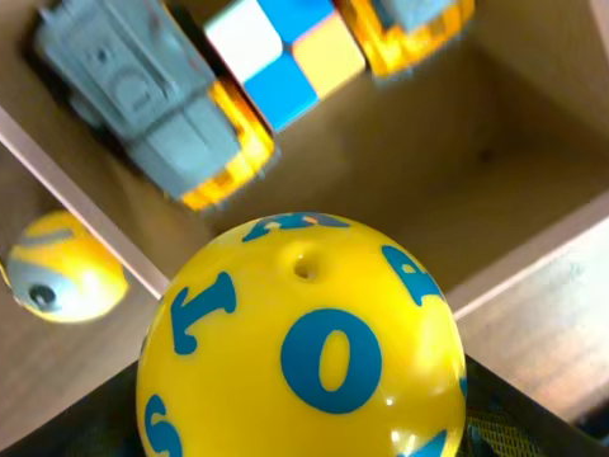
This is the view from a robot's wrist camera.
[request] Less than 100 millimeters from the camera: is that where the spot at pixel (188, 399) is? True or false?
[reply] true
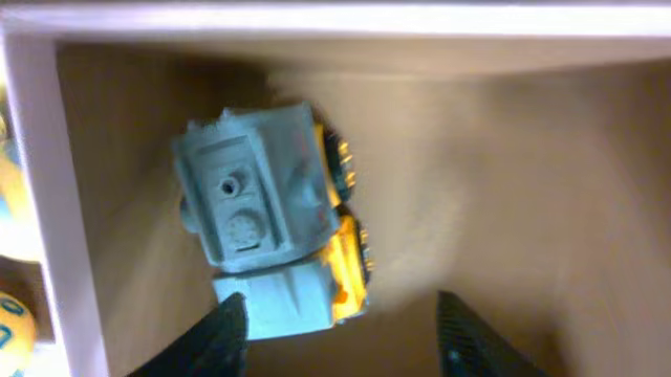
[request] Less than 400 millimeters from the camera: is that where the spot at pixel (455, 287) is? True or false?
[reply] true
